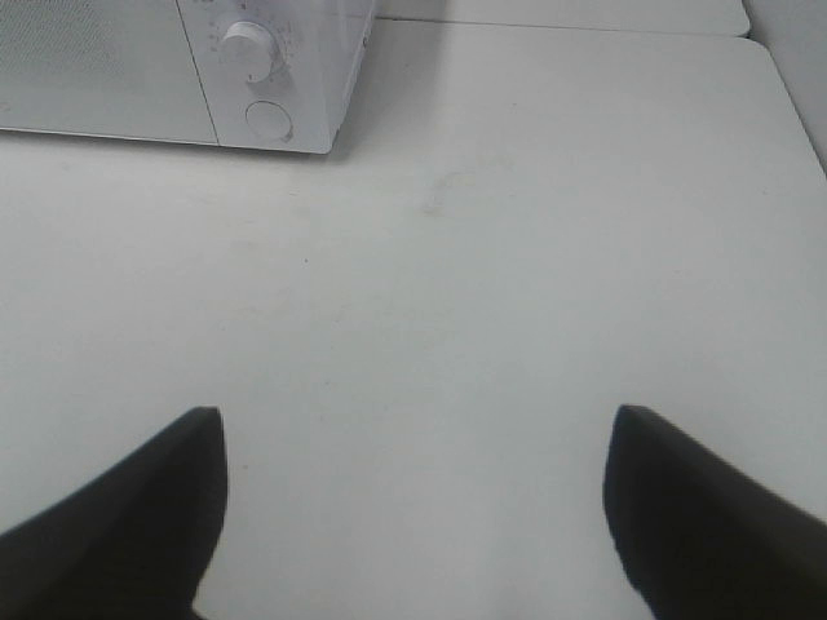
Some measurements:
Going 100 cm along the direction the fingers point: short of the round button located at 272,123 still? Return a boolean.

false

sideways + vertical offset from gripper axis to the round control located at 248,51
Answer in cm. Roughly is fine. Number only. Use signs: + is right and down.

-10, -6

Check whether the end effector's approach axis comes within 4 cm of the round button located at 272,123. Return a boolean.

false

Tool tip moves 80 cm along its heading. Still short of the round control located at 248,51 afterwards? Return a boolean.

false

